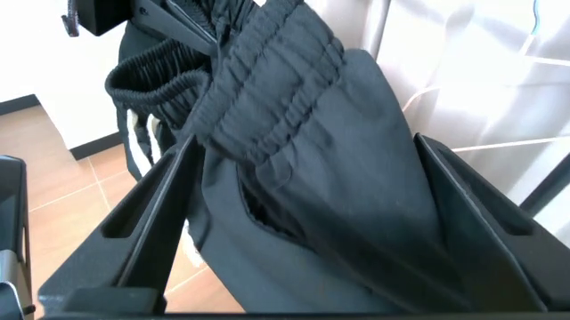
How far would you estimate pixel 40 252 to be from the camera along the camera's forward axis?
1.310 metres

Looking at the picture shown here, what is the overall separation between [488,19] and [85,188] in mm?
1903

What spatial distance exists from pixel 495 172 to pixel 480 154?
6.8 centimetres

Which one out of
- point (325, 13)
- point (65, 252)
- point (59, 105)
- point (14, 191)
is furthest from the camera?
point (59, 105)

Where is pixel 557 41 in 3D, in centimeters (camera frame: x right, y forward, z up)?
(48.6, 49.7, 21.3)

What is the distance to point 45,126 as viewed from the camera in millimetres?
1987

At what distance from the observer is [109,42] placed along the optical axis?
1.599 m

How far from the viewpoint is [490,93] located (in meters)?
0.632

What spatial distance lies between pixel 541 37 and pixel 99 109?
2.036 metres

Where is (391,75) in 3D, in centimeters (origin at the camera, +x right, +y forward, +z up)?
(29.9, 77.9, 23.6)

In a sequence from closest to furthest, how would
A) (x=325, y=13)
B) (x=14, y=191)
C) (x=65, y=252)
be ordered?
(x=14, y=191)
(x=325, y=13)
(x=65, y=252)

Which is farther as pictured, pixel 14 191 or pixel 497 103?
pixel 497 103

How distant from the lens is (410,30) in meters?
0.691

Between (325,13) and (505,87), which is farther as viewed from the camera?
(325,13)

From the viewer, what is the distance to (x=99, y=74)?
5.414 feet

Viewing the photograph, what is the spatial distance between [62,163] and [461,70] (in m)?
2.083

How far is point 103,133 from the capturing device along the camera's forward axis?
183.1 centimetres

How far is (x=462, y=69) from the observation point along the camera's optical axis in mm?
628

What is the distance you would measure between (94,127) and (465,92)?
197.4cm

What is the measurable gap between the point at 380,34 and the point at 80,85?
5.521 ft

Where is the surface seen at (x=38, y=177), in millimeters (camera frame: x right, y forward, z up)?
(-1407, 1640, -92)

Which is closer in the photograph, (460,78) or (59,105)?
(460,78)

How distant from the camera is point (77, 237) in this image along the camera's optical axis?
138.1 centimetres
